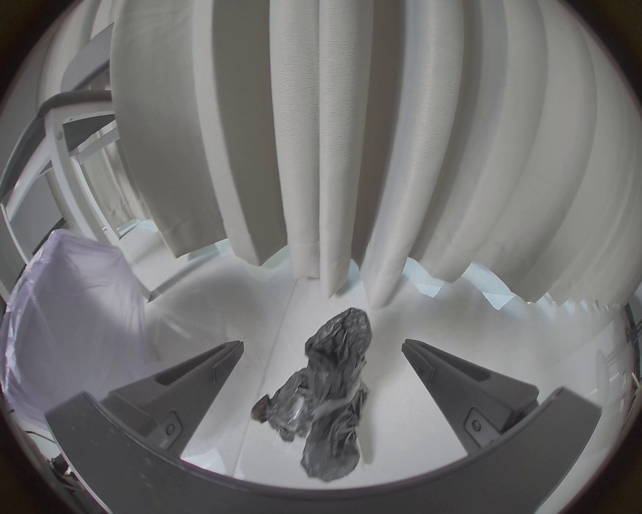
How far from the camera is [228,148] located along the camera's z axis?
18.1 cm

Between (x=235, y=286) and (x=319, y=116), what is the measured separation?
322 mm

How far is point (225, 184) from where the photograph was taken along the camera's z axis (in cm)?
22.3

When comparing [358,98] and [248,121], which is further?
[248,121]

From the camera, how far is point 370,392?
0.20 meters

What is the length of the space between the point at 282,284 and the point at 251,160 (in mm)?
227

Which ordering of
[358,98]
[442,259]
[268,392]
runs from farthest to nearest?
[442,259], [268,392], [358,98]

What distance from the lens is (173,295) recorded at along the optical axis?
300mm

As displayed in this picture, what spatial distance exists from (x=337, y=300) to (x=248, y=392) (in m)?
0.21

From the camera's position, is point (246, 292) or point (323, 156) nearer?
point (323, 156)

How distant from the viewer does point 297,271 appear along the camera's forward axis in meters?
0.30

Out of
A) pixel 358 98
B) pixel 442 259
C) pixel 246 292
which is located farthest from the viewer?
pixel 246 292

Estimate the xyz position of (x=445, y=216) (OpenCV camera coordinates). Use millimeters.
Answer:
(203, -65, 239)

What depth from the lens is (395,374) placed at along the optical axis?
0.711ft

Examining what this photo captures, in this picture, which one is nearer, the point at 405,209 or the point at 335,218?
the point at 405,209

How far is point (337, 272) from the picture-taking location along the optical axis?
0.807ft

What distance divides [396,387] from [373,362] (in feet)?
0.17

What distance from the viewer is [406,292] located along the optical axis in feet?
1.06

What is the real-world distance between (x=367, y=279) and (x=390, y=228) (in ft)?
0.38

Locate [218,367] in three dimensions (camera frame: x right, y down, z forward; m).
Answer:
(-0.047, 0.051, 0.064)

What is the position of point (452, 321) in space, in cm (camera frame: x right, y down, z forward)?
(25.5, 12.5, 27.2)

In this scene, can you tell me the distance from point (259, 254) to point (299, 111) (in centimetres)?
24.5

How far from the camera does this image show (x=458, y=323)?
0.879 ft
